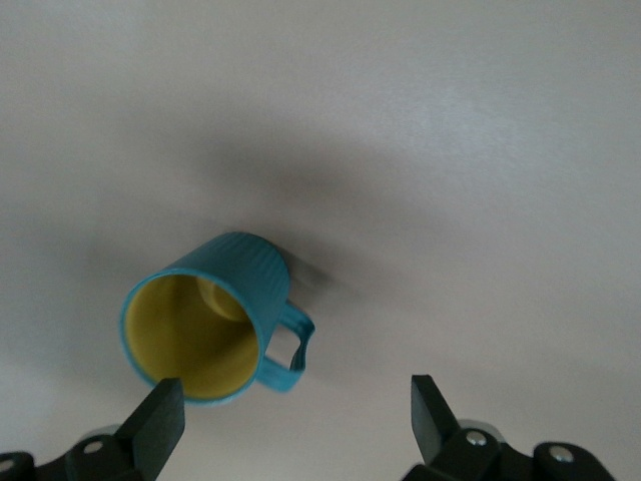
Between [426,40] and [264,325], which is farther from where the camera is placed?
[426,40]

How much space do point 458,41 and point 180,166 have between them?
206mm

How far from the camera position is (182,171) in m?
0.28

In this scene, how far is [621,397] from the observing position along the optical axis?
28.7cm

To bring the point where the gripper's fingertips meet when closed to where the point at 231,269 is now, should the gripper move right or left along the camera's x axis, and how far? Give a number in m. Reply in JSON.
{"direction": "left", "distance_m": 0.042}

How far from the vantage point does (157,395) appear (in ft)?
0.44

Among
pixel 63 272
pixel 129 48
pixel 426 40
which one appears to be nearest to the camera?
pixel 426 40

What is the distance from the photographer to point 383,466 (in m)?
0.33

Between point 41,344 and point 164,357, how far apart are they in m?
0.18

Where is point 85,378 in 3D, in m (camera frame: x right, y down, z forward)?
(-0.213, 0.122, 0.345)

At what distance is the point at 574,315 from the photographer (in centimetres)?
27.5

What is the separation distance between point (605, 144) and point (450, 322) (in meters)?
0.15

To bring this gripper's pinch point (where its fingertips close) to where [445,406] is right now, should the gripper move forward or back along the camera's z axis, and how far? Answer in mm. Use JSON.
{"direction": "back", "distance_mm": 41}

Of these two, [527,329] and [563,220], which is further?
[527,329]

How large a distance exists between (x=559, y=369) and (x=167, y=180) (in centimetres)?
32.4

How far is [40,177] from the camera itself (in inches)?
11.81

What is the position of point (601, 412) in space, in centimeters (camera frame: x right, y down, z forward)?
(21.1, 12.9, 29.2)

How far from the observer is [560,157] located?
0.25 m

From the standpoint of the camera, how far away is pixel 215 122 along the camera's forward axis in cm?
27.2

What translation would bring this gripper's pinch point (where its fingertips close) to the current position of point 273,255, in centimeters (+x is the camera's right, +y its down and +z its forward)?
(-2.5, -5.0, 11.7)

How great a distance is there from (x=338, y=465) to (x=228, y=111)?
0.30 meters

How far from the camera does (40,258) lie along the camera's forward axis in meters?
0.32

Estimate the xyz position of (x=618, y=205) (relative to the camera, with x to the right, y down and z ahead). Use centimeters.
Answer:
(19.5, -2.4, 25.3)

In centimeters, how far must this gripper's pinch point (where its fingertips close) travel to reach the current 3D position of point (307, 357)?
15.1

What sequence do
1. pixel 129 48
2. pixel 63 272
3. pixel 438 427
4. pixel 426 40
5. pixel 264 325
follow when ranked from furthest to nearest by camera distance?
pixel 63 272, pixel 129 48, pixel 426 40, pixel 264 325, pixel 438 427

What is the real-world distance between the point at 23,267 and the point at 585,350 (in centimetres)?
45.0

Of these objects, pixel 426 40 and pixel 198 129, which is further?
pixel 198 129
